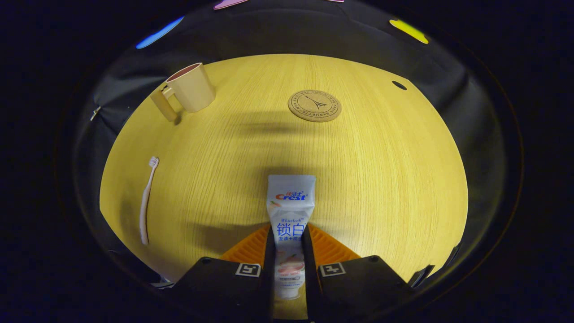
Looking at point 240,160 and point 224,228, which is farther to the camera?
point 240,160

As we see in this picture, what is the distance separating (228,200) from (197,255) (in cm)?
10.3

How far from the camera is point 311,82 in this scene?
0.873 ft

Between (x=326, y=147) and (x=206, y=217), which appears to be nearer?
(x=206, y=217)

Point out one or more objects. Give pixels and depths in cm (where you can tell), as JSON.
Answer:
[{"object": "yellow counter", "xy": [381, 179], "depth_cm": 16.6}, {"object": "pale pink toothbrush", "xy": [143, 216]}, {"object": "coaster", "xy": [314, 106], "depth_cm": 22.5}, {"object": "white toothpaste tube", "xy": [290, 204]}, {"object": "beige cup", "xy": [190, 88], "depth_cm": 18.1}]

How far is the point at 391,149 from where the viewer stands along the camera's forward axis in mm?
187

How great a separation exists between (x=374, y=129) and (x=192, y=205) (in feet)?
1.005

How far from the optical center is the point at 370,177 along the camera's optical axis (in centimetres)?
16.8

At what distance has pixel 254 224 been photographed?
0.147 meters

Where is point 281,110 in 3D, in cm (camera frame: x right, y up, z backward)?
(-0.9, 10.4, -22.3)

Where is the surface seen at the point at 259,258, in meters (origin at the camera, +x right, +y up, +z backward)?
(-0.020, -0.075, -0.082)

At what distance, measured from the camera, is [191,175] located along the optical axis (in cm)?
17.4

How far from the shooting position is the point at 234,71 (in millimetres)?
311

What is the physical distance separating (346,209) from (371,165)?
7.9 centimetres

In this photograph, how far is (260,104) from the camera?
231mm

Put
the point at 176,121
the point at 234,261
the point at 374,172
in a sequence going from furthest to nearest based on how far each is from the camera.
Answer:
the point at 176,121 → the point at 374,172 → the point at 234,261

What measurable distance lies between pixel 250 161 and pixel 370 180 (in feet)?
0.523

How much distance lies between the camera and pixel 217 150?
191 millimetres
